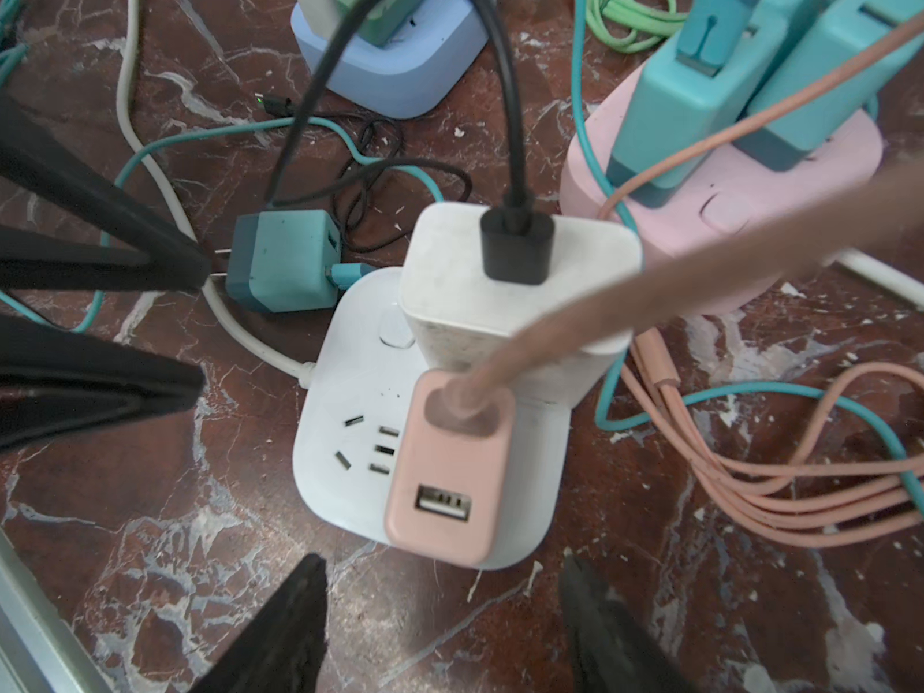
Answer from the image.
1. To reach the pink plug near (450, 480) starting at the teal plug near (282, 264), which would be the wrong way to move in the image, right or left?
Left
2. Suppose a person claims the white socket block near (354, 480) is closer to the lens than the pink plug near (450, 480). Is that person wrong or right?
Wrong
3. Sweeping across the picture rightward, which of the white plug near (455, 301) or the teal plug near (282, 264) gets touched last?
The white plug
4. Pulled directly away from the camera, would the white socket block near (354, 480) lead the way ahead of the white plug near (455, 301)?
Yes
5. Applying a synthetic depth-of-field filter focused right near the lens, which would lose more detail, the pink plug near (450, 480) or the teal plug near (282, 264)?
The teal plug
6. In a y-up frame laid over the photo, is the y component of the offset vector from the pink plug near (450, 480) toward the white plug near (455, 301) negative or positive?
Positive
